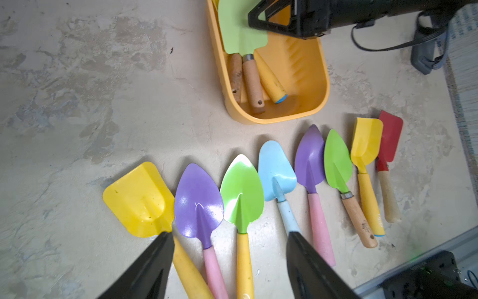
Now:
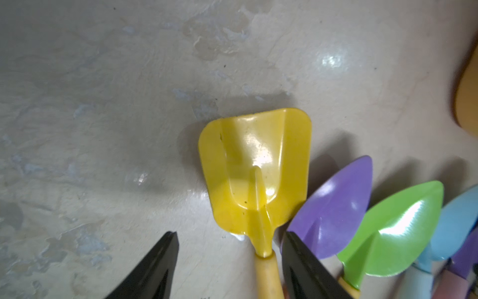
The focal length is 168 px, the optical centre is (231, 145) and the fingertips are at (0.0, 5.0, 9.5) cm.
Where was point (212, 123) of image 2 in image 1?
[107, 188]
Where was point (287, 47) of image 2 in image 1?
[134, 138]
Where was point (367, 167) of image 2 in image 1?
[194, 169]
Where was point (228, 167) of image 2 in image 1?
[129, 203]
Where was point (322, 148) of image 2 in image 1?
[178, 169]
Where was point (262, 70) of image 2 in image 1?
[127, 153]
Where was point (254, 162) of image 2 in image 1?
[141, 194]
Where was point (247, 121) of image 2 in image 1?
[125, 178]
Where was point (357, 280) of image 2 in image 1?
[242, 229]
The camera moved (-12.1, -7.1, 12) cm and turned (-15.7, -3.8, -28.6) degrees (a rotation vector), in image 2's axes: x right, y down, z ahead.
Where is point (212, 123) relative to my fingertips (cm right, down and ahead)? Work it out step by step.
In image 1: (107, 188)
Lens distortion: small
With the camera's turn undone = (107, 188) rotated by (15.7, 3.8, 28.6) degrees = (127, 83)
Disparity in x = 127 - 212 = -85 px
Pixels from centre = 127 - 231 = -104 px
Depth = (focal length * move right - pixels from centre * move ahead) / disparity = (168 * (-12.1) - (-104) * 12) / (-85) = (-2032.8 - (-1248)) / (-85) = -784.8 / (-85) = 9.2 cm
Right of the camera = (x - centre x) * depth / focal length = (212 - 231) * 9.2 / 168 = -1.0 cm
Down from the camera = (y - centre y) * depth / focal length = (123 - 145) * 9.2 / 168 = -1.2 cm
Offset = (right, down, depth) - fingertips = (-1.0, -1.2, 9.2) - (0.0, 5.0, 9.5) = (-1.0, -6.2, -0.3) cm
Would closing now pinch that exact spot? no
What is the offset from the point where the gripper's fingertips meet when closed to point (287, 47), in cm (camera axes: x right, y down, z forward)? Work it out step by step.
In image 1: (134, 138)
Lens distortion: small
With the camera's turn undone = (134, 138) rotated by (15.7, 3.8, 28.6) degrees = (168, 46)
Disparity in x = 168 - 287 = -119 px
Pixels from centre = 168 - 231 = -63 px
Depth = (focal length * move right - pixels from centre * move ahead) / disparity = (168 * (-12.1) - (-63) * 12) / (-119) = (-2032.8 - (-756)) / (-119) = -1276.8 / (-119) = 10.7 cm
Right of the camera ~ 3.6 cm
Down from the camera ~ -5.9 cm
Offset = (right, down, depth) - fingertips = (3.6, -5.9, 10.7) - (0.0, 5.0, 9.5) = (3.6, -10.9, 1.2) cm
Would closing now pinch that exact spot? no
